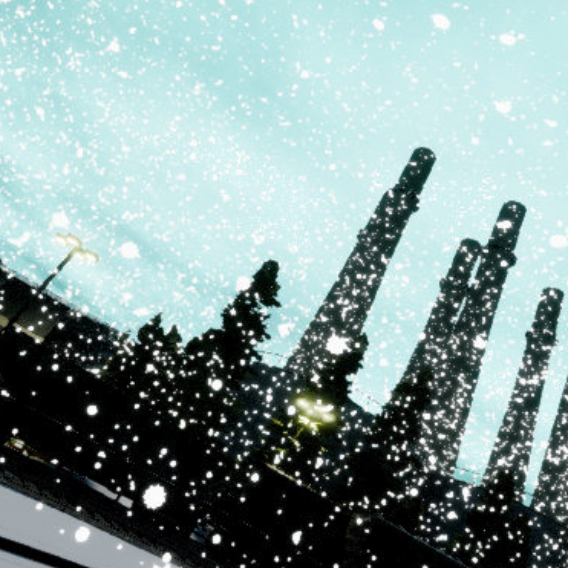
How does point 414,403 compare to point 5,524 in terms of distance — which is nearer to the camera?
point 5,524

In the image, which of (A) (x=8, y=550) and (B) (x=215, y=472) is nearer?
(A) (x=8, y=550)

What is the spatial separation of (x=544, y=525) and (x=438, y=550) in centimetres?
2444

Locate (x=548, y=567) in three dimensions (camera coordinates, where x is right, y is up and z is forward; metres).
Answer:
(21.56, -22.90, 38.53)

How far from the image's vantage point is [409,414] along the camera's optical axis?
115 ft

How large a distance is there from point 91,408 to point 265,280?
30.5 m

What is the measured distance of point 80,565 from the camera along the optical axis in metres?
10.9

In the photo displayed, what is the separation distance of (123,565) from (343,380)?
21526 mm

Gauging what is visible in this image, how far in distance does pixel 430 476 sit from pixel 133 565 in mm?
39481

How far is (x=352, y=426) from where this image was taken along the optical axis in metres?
38.6

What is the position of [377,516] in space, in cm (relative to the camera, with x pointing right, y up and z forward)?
(436, -1054, 2218)

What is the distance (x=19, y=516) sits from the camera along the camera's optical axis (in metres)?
12.0

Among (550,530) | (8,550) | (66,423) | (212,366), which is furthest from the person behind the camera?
(550,530)

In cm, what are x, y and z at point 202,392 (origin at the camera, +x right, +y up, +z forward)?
(-564, -794, 3654)

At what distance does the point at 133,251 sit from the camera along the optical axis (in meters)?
5.08

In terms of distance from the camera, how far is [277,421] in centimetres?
3242

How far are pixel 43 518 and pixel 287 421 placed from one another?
68.4 ft

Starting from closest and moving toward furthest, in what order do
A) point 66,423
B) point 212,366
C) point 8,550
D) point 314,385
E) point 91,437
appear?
point 8,550, point 91,437, point 66,423, point 314,385, point 212,366

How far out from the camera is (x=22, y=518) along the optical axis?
1202 cm

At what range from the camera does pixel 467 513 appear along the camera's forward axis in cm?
3806

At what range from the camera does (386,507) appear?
32.1 metres

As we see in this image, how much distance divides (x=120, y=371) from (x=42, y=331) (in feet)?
16.3
